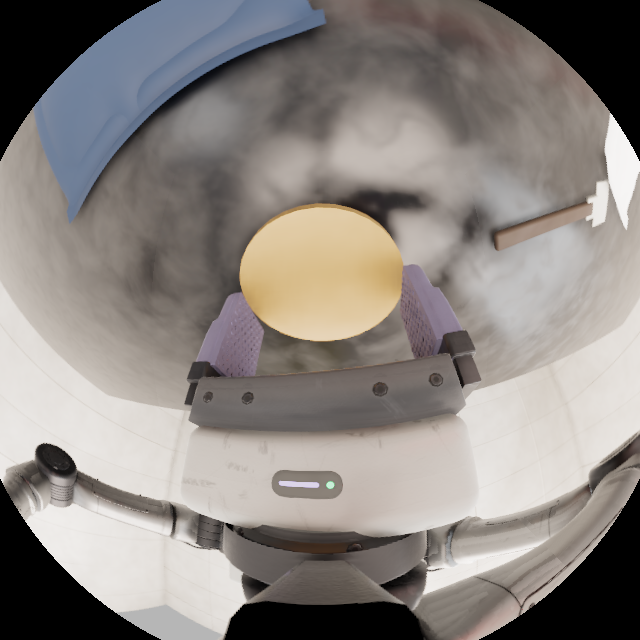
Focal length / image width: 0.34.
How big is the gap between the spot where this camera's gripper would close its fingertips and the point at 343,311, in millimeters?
28

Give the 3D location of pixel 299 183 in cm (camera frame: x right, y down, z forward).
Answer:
(-1.1, -7.1, 9.7)

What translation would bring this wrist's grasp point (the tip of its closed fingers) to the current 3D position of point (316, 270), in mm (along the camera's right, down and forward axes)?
(-5, -19, -2)

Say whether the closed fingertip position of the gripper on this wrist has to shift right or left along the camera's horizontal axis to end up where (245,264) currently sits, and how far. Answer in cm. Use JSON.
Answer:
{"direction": "left", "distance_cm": 4.9}

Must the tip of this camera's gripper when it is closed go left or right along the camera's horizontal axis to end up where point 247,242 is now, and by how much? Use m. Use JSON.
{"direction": "left", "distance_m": 0.048}

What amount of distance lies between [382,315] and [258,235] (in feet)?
0.340

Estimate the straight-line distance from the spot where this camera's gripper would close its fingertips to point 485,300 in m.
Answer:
0.148

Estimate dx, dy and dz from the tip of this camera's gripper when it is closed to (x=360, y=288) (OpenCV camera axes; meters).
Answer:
(0.024, -0.009, 0.008)

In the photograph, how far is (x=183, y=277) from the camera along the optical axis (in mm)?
140

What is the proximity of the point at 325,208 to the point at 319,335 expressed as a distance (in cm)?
10.2

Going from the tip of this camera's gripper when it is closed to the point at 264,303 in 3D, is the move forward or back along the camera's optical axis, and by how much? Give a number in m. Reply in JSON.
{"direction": "forward", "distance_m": 0.018}

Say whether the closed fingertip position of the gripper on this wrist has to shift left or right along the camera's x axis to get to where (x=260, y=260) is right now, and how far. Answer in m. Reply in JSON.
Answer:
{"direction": "left", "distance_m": 0.039}

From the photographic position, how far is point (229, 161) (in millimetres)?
85

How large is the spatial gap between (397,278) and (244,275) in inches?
3.90

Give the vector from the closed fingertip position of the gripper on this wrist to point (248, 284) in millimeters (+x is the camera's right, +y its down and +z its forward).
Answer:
(-50, -12, 6)

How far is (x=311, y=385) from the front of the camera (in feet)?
0.216

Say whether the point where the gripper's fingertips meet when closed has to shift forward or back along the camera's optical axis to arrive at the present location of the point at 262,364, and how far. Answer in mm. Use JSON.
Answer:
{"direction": "forward", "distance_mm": 95}

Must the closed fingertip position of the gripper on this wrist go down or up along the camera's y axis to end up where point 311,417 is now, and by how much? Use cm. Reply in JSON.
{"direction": "down", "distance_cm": 4.0}

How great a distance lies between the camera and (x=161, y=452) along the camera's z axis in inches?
47.37

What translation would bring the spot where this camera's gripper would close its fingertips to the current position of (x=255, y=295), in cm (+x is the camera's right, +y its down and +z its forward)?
(-4.7, -0.6, 1.3)
